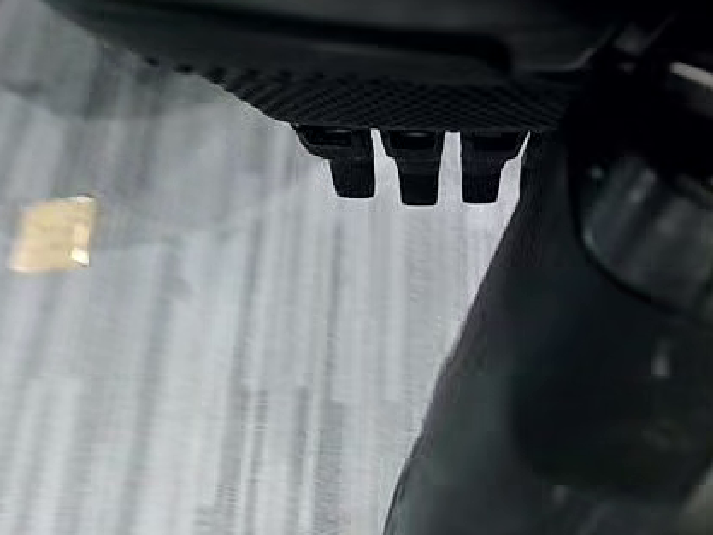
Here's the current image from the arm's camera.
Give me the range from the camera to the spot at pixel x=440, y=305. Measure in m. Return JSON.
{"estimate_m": 0.664}
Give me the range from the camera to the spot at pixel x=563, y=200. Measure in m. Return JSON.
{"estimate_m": 0.052}
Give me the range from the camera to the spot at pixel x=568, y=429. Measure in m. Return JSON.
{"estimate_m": 0.058}
